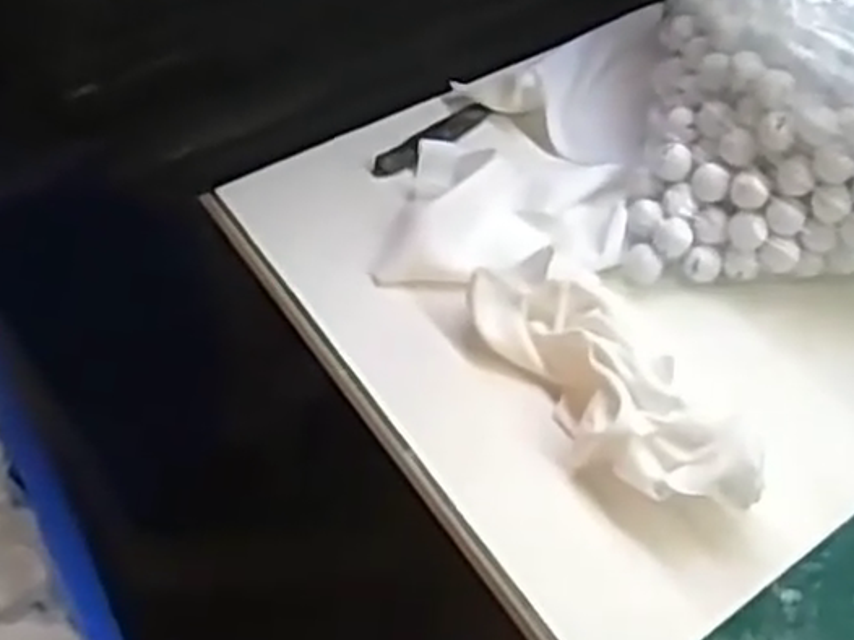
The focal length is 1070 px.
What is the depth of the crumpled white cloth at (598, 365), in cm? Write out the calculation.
Opposite edges: (500, 270), (732, 507)
Physical span ≈ 12.4 cm
Apparent span = √((732 − 500)² + (507 − 270)²) = 332 px
Distance from the camera = focal length × physical span ÷ apparent span = 1070 × 12.4 ÷ 332 = 40.0 cm
